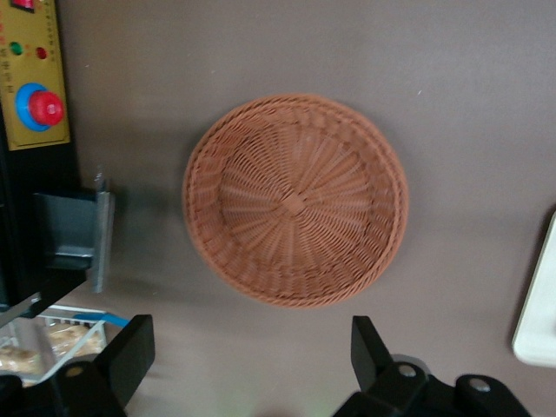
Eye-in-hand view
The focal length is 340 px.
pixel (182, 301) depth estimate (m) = 0.581
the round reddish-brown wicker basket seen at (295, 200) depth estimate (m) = 0.473
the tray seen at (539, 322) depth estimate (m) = 0.492
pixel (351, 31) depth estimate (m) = 0.405
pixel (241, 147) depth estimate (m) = 0.457
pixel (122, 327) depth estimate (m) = 0.608
